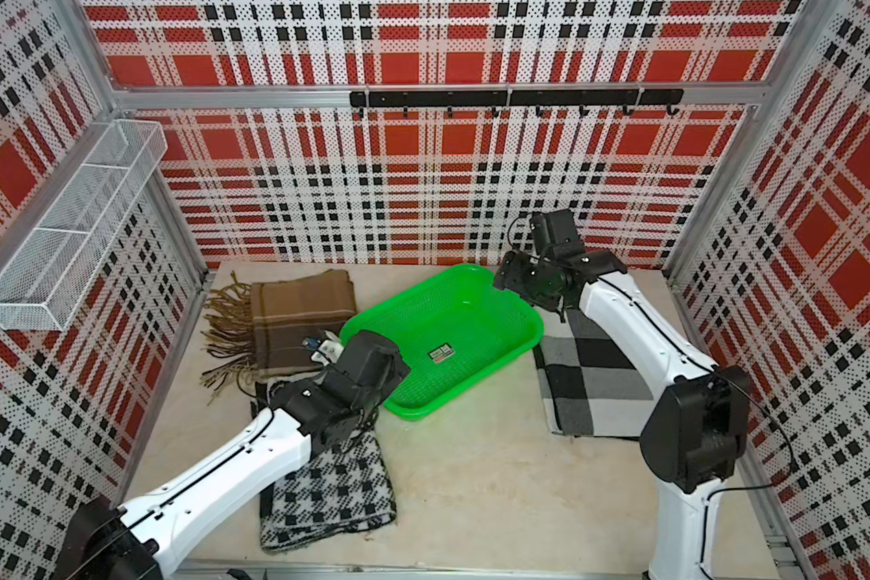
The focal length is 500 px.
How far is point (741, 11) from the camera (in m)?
0.830
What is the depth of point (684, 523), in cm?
58.5
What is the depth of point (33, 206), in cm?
73.6
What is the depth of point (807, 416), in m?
0.861
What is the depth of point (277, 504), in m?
0.830
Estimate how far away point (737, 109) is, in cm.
95.6
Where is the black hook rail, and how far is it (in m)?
(631, 101), 0.905 m
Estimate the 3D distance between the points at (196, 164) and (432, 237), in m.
0.549
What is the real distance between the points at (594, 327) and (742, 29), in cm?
59.3
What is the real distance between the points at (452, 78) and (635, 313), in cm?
56.7
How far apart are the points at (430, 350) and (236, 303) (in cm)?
47.2
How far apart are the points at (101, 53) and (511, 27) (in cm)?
69.9
